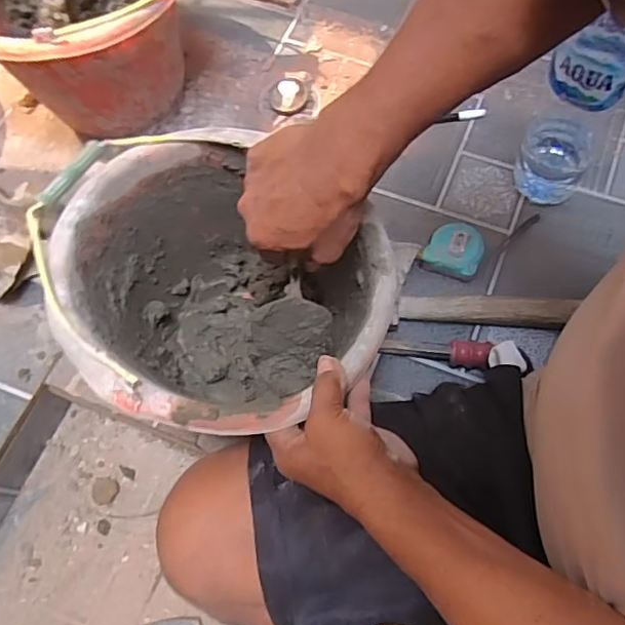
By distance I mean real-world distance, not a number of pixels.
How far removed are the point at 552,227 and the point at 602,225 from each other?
66 mm

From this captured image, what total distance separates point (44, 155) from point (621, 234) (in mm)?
758

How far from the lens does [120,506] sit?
28.00 inches

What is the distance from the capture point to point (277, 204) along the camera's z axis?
17.90 inches

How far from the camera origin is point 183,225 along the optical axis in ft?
2.097

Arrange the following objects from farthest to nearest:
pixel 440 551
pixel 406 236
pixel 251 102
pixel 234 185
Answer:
1. pixel 251 102
2. pixel 406 236
3. pixel 234 185
4. pixel 440 551

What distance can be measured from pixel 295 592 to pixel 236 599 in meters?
0.054

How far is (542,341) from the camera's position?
66.2 centimetres

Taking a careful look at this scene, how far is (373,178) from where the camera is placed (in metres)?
0.422

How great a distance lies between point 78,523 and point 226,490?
29.5cm

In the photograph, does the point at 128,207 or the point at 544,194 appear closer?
the point at 128,207

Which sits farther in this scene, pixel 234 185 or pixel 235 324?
pixel 235 324

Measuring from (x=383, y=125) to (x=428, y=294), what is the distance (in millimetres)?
341

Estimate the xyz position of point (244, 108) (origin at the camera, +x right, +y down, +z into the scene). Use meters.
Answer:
(-0.091, -0.282, 0.835)

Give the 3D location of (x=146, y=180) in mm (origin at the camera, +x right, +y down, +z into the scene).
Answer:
(-155, -124, 574)

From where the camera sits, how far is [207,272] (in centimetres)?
69.5

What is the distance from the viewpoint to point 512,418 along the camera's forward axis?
488 millimetres

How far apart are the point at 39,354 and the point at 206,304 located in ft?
0.664

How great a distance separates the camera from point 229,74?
2.808 ft

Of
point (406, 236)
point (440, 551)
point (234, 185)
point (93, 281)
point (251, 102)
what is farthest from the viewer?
point (251, 102)

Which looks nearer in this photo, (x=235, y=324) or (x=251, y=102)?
(x=235, y=324)

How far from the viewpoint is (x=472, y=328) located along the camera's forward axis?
0.675m

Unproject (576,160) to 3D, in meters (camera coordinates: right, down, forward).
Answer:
(0.336, -0.193, 0.718)
